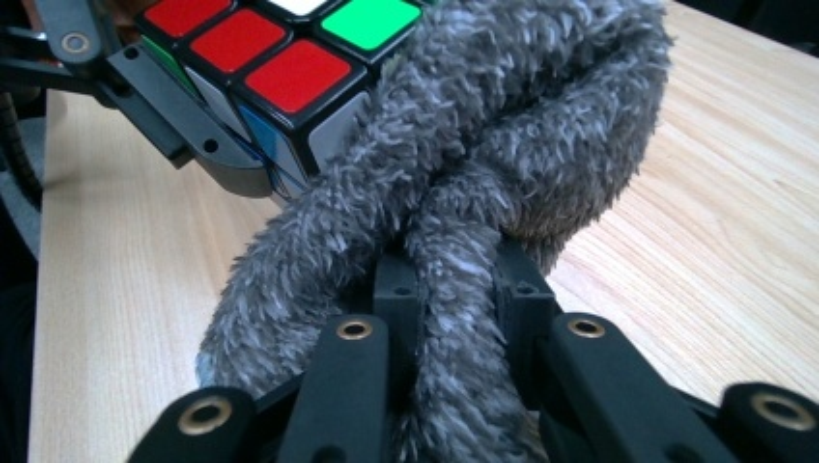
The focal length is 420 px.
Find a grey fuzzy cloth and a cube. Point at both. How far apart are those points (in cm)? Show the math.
Grey fuzzy cloth: pixel (493, 149), depth ≈ 8.6 cm
Cube: pixel (300, 95), depth ≈ 10.0 cm
Difference across the image ≈ 4.6 cm
Depth difference = 10.0 - 8.6 = 1.4 cm
Total distance = sqrt(difference across the image^2 + depth difference^2) = sqrt(4.6^2 + 1.4^2) = 4.8 cm
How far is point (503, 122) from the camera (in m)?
0.086
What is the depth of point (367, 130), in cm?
8.2
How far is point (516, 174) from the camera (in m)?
0.085
